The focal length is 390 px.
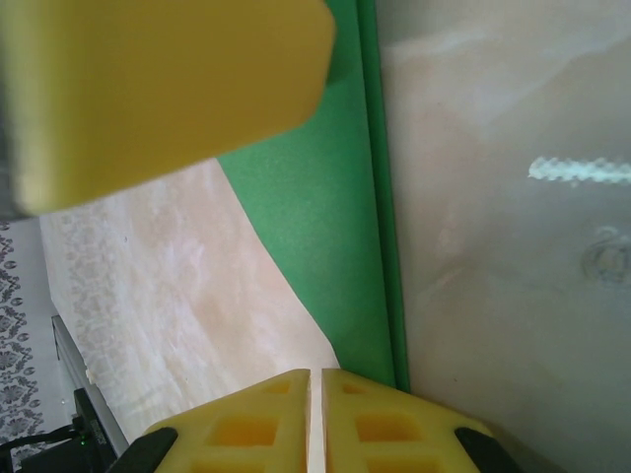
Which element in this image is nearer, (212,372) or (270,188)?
(270,188)

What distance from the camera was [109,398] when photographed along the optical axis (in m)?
0.333

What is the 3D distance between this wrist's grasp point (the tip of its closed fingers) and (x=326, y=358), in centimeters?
0.8

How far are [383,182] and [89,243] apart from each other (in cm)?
29.7

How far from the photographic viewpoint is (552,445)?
58 millimetres

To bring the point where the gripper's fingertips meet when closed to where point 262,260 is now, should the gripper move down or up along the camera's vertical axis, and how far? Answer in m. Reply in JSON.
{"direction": "up", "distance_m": 0.029}

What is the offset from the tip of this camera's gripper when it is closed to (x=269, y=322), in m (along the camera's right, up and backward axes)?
(-0.015, 0.011, -0.024)

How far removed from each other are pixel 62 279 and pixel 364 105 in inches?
19.04

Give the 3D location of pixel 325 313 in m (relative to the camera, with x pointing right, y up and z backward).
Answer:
(0.002, -0.017, -0.092)

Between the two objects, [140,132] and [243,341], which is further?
[243,341]

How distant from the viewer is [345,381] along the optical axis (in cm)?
8.2

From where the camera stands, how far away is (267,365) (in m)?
0.122

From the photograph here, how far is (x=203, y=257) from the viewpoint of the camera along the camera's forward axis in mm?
146

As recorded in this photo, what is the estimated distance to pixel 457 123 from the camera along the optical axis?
6.3 cm

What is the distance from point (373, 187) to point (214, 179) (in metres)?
0.072

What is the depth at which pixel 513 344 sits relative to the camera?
6.1cm

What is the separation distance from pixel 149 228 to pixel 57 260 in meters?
0.353

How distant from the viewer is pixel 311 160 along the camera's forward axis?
0.083 m

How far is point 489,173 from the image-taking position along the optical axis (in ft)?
0.196

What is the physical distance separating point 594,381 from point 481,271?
2.1cm

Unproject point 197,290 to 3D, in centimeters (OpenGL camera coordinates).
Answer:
(-4.7, -2.0, -15.4)

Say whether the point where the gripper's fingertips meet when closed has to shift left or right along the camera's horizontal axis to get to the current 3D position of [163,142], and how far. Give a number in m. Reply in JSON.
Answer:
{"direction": "left", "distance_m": 0.017}

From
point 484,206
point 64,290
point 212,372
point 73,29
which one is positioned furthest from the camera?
point 64,290

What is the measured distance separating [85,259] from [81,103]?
33.9cm

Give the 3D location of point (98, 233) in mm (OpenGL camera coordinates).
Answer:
(-155, 5, -273)

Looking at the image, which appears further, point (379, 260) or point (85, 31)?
point (379, 260)

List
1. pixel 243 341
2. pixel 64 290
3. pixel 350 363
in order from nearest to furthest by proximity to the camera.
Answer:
pixel 350 363 < pixel 243 341 < pixel 64 290
